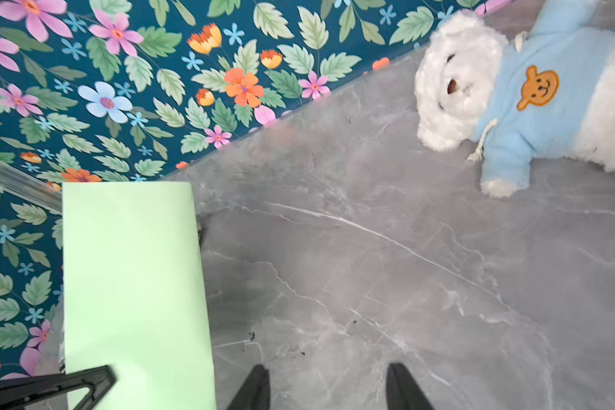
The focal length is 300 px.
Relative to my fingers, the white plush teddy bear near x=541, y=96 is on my right.
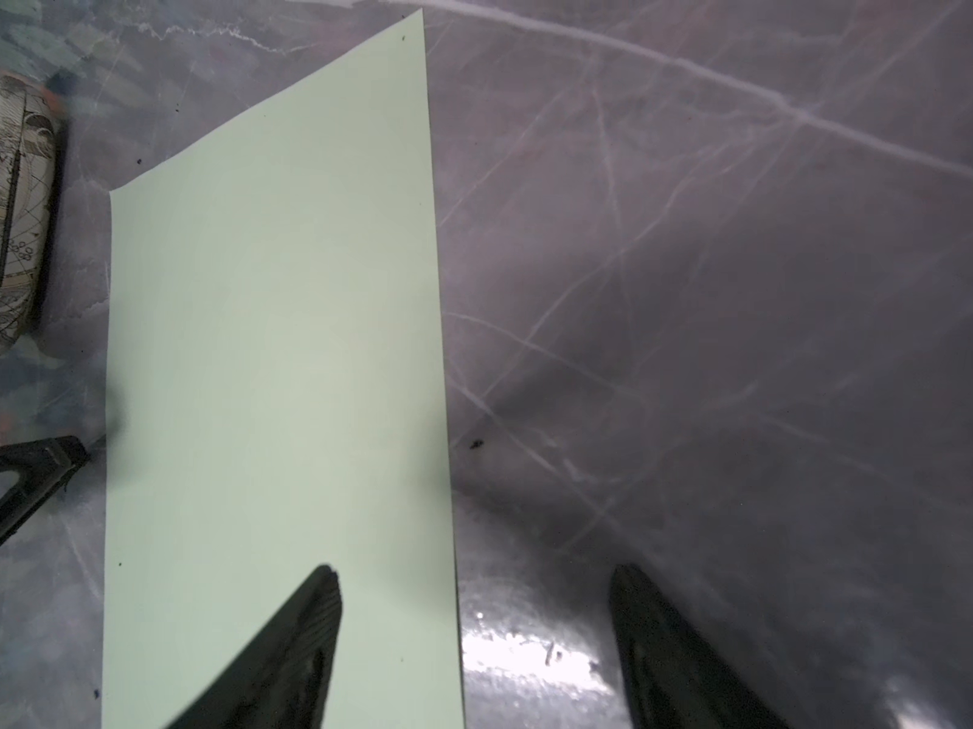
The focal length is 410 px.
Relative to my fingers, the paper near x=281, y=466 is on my left.
